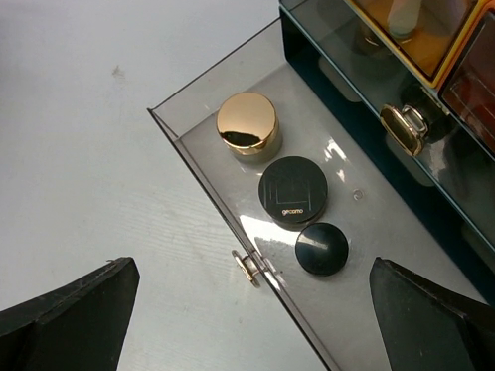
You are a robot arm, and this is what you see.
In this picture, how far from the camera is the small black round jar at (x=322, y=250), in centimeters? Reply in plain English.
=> The small black round jar at (x=322, y=250) lies at roughly 33.3 cm from the camera.
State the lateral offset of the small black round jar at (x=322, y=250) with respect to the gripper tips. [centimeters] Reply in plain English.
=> Measured sideways from the fingers, the position of the small black round jar at (x=322, y=250) is 6.0 cm right.
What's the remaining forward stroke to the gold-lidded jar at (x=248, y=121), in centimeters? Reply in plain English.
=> Along the gripper's pointing direction, the gold-lidded jar at (x=248, y=121) lies ahead of the fingertips by 20.8 cm.
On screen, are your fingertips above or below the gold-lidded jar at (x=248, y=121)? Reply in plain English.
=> In the photo, the fingertips are below the gold-lidded jar at (x=248, y=121).
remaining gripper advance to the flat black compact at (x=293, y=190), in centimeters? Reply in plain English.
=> Only counting the approach direction, the flat black compact at (x=293, y=190) is forward of the fingertip plane by 16.1 cm.
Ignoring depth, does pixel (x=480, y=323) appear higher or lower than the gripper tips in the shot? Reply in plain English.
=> Pixel (x=480, y=323) is lower in the shot.
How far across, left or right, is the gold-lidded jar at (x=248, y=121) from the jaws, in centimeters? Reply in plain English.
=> The left/right gap between the gripper fingers and the gold-lidded jar at (x=248, y=121) measures 0.3 cm left.
